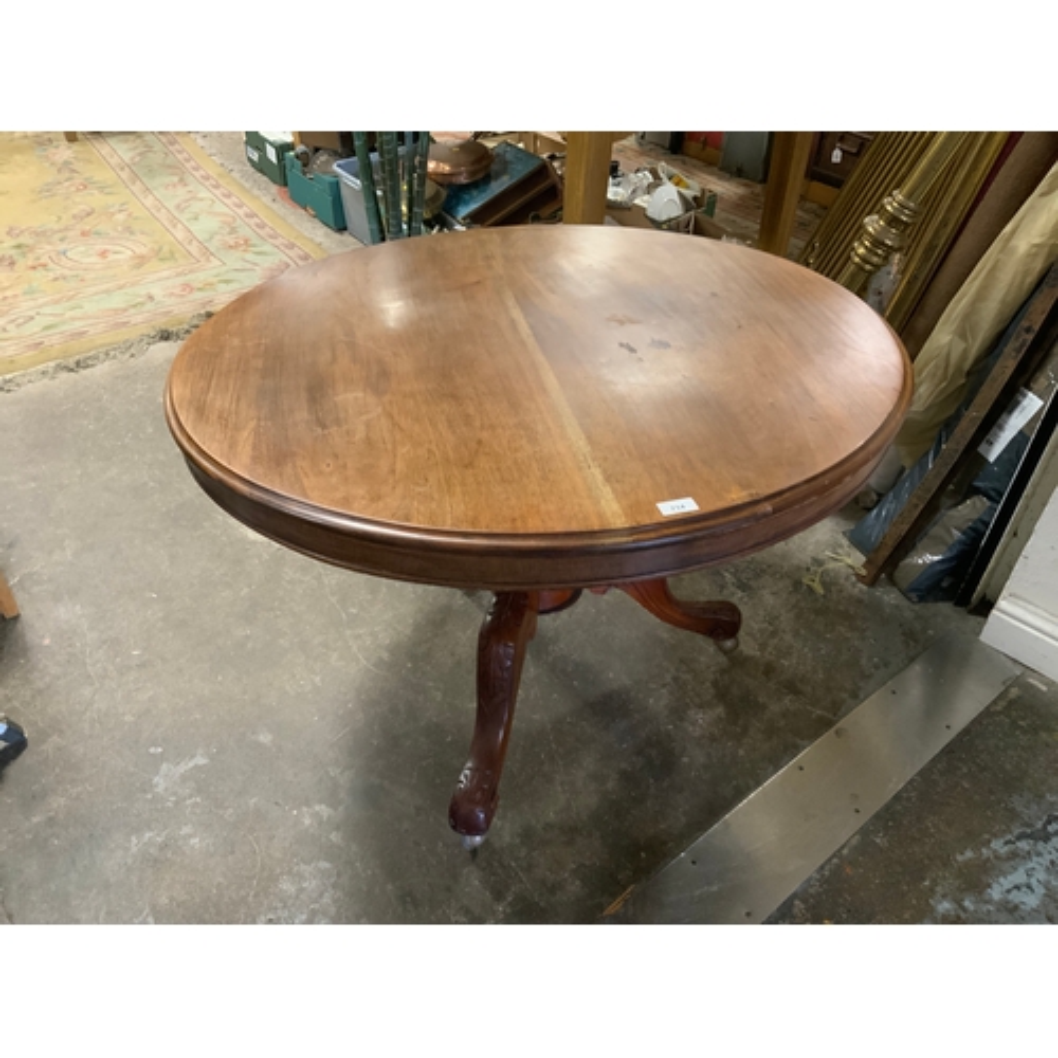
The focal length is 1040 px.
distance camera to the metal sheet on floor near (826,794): 72.3 in
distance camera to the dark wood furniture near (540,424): 54.3 in
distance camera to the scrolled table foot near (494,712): 67.5 in
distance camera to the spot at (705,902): 66.6 in
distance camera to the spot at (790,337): 60.6 in
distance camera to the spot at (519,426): 54.2 in
